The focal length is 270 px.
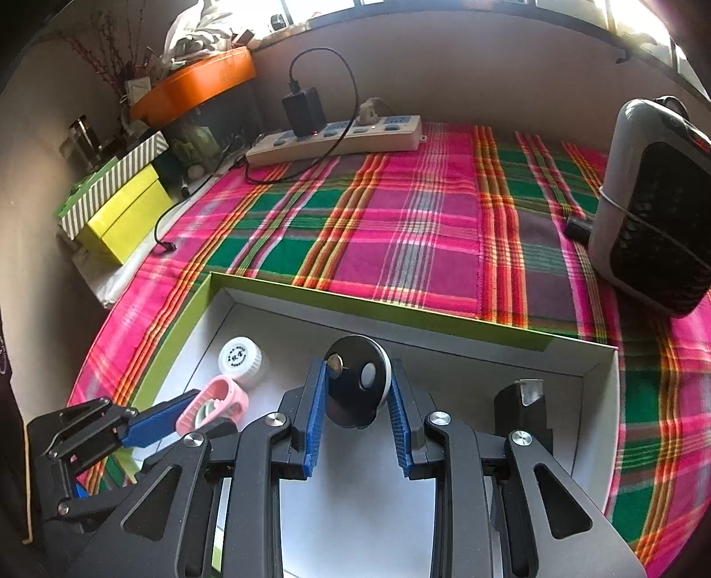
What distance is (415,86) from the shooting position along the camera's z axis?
1.087 feet

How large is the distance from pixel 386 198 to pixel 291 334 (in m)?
0.148

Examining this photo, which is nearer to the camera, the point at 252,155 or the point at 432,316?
the point at 432,316

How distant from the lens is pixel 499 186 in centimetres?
21.9

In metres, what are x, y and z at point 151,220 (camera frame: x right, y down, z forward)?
(-0.335, -0.129, 0.352)

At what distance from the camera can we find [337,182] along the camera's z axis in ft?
0.896

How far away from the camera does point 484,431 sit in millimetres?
109

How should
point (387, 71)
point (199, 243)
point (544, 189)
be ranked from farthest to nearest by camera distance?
point (387, 71) > point (199, 243) > point (544, 189)

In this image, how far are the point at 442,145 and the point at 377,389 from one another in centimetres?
30.9

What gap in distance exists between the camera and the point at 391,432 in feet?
0.396

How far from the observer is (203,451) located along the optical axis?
0.061 meters

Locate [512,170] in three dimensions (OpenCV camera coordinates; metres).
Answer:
(0.170, -0.136, 0.233)

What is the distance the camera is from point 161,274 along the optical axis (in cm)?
25.7

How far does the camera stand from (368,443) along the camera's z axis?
120 mm

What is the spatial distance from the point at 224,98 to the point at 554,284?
0.565 metres

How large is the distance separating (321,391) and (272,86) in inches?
22.14
